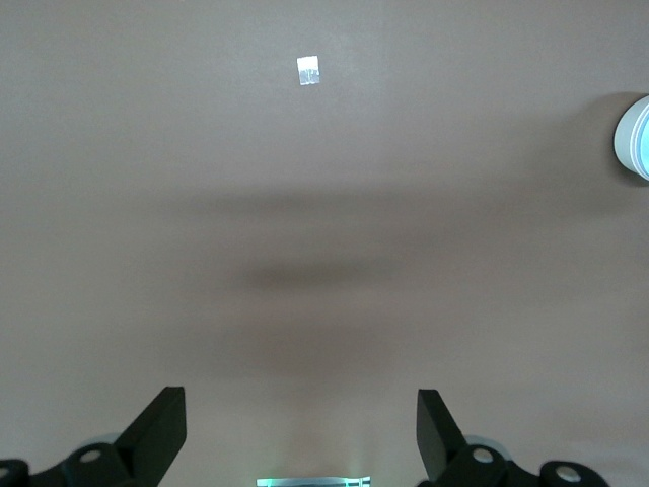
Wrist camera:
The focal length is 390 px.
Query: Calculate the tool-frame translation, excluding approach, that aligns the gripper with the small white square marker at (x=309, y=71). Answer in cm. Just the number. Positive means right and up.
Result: (-1.2, 24.6)
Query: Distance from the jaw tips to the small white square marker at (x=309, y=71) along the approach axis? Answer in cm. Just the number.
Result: 33.0
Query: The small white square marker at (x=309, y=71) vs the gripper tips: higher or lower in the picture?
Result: higher
